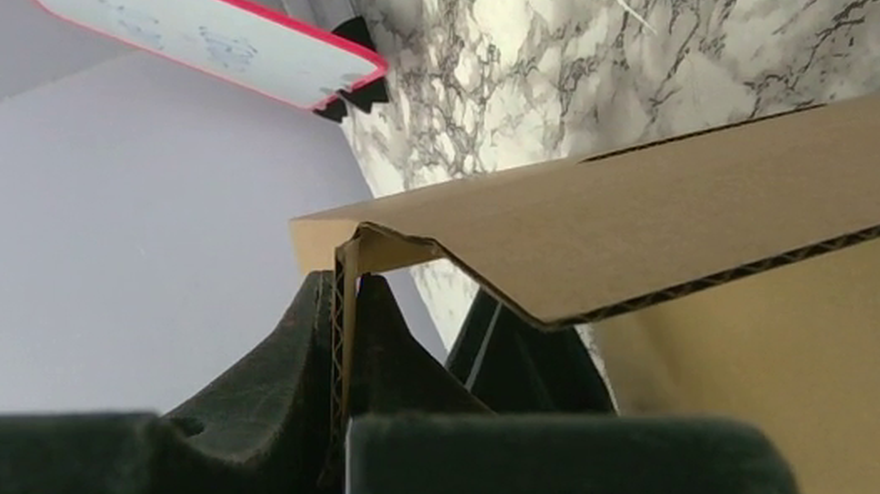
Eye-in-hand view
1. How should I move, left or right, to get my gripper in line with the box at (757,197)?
Right.
